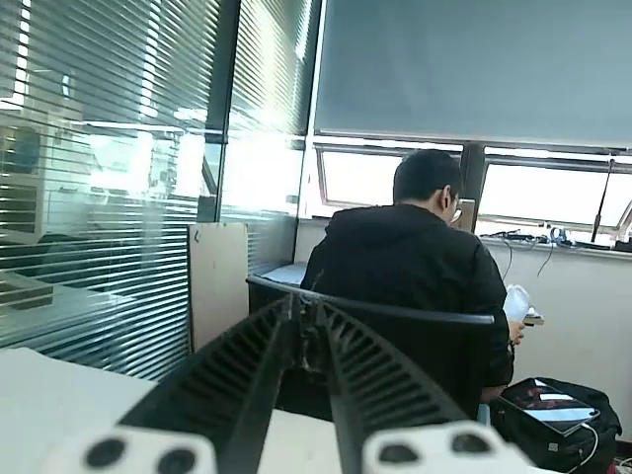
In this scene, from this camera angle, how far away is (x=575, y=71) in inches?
72.79

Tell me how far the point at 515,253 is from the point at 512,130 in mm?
546

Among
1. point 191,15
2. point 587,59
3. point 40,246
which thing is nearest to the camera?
point 40,246

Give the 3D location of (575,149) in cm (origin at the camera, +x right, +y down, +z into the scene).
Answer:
(105.5, -37.3, 189.8)

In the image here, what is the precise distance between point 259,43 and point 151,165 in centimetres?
70.5

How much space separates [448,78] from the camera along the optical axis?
1.994 m

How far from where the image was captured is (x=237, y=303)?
1.501 metres

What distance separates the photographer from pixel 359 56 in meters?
2.098

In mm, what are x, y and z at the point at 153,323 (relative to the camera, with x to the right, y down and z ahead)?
(-473, 235, 1219)

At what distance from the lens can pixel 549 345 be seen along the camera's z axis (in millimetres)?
2011

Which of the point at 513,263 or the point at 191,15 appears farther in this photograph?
the point at 513,263

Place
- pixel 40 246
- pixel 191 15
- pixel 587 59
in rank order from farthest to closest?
pixel 587 59, pixel 191 15, pixel 40 246

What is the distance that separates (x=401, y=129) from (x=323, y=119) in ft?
1.257

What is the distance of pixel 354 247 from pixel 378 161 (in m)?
1.237

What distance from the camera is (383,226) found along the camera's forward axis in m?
0.992

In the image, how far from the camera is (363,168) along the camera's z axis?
2.190 metres

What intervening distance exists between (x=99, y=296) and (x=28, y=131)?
396 millimetres

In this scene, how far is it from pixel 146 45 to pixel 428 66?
131.7 centimetres

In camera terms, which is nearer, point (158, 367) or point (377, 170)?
point (158, 367)

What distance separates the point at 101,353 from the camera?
1.055 meters

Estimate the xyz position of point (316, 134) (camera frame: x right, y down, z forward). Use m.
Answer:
(-0.050, -0.503, 2.183)

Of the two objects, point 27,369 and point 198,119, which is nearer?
point 27,369

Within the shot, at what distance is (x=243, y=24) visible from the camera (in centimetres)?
149.1
